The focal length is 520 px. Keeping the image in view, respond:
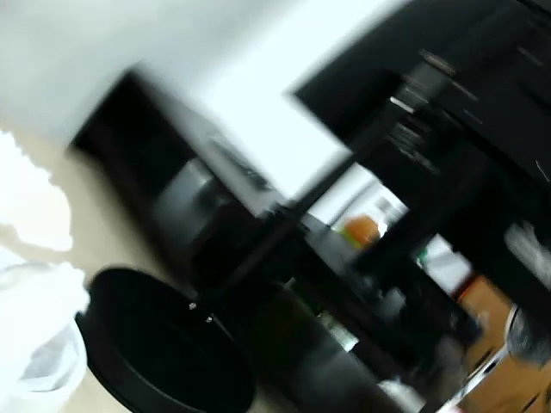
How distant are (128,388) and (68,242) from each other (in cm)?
16.7

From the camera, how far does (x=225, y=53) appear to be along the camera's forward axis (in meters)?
0.671

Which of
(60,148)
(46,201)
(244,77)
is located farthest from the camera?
(244,77)

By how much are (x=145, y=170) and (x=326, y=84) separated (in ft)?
0.810

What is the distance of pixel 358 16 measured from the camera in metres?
0.767

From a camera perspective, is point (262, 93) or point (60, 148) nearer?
point (60, 148)

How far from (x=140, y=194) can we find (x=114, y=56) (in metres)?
0.180

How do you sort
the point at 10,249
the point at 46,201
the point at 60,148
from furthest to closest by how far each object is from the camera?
the point at 60,148
the point at 46,201
the point at 10,249

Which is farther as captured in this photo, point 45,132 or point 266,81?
point 266,81

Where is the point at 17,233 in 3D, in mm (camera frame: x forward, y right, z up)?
(353, -227, -12)

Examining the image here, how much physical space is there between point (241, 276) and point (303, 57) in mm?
465

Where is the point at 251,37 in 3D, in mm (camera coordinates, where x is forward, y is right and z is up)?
(680, -66, 254)

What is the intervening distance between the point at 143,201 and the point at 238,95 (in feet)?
0.794

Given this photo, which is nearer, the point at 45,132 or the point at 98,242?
the point at 98,242

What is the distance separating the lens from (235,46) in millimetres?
674

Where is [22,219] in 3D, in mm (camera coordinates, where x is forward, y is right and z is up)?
(373, -233, -1)

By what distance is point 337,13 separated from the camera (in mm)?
740

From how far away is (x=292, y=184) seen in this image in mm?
901

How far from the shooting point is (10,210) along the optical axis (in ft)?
1.208

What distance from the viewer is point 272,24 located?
0.686 metres

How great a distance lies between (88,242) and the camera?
0.433 meters

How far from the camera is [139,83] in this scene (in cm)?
57.5

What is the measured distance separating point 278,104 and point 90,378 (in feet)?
1.879
